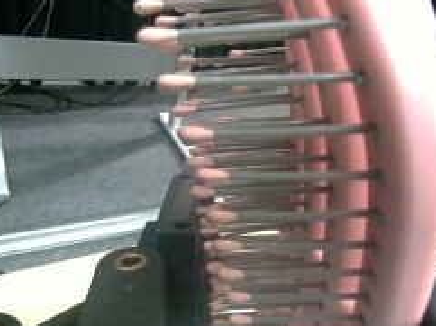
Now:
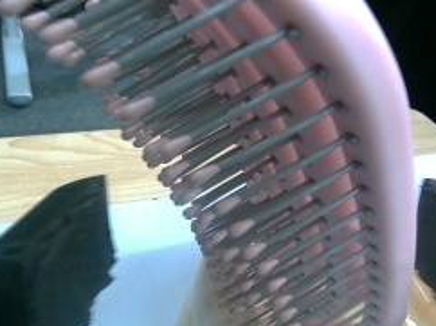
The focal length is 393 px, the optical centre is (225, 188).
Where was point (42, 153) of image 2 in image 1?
[17, 291]
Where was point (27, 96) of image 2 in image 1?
[5, 194]
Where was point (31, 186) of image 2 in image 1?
hidden
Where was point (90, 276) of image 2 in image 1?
on the gripper
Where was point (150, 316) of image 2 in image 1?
out of view
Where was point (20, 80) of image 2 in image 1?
out of view
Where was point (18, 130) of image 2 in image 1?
out of view
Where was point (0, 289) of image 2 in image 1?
on the gripper
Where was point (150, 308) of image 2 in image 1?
out of view
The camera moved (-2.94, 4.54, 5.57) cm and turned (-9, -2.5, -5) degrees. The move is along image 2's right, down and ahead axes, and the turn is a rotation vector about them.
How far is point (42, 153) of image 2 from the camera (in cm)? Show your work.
In image 1: (17, 291)
Lens distortion: small
Without the rotation = (17, 291) rotated by (9, 2.5, 5) degrees = (38, 209)
Disparity in y = 209 - 153 = 56 px
Pixels from centre = 209 - 188 = 21 px
Depth = (focal length × move down - pixels from centre × move ahead) / disparity = (393 × 4.54 - 21 × 5.57) / 56 = (1784.22 - 116.97) / 56 = 1667.25 / 56 = 29.8 cm
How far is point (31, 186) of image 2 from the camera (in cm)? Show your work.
In image 1: hidden, so can't triangulate
Depth ≈ 27.1 cm
